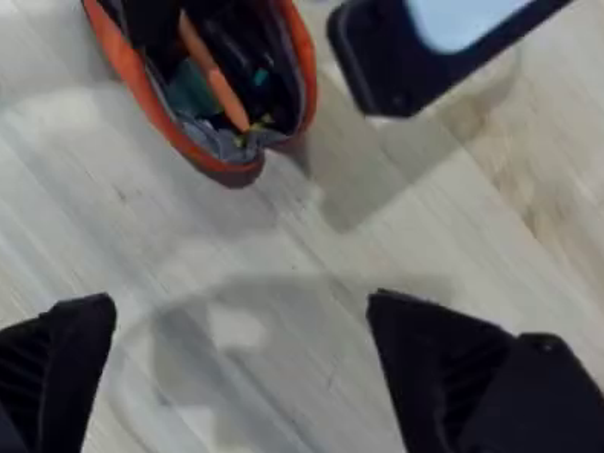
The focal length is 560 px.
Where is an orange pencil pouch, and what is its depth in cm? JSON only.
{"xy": [280, 121], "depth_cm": 36.9}
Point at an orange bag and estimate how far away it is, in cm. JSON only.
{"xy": [225, 150], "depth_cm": 34.7}
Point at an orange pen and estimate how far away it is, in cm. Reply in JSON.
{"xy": [239, 117], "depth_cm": 36.3}
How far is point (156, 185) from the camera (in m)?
0.40
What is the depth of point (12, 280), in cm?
40.6
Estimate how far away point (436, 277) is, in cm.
40.4
